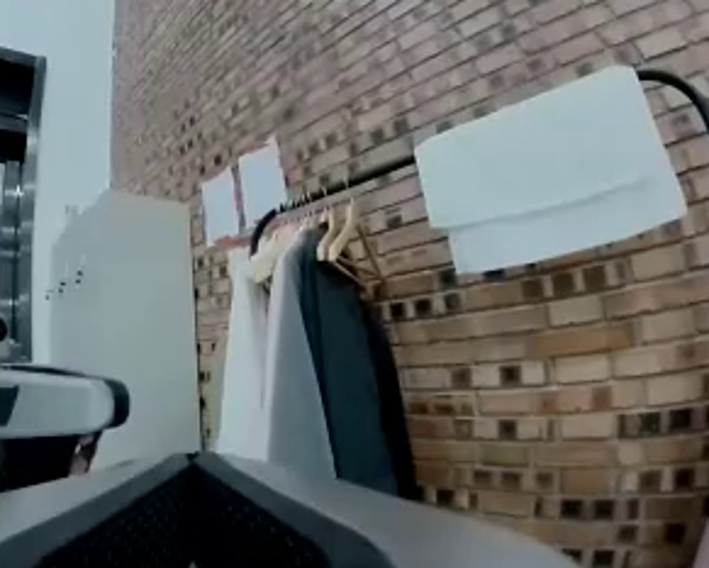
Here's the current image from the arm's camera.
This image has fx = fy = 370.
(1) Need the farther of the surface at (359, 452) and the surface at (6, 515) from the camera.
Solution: The surface at (359, 452)
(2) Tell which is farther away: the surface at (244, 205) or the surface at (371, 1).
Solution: The surface at (244, 205)
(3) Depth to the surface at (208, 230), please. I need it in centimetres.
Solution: 146.4 cm
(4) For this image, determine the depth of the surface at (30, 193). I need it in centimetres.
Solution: 161.4 cm
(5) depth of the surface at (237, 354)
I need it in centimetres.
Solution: 69.2 cm
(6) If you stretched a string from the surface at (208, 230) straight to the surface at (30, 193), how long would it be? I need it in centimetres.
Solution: 137.7 cm
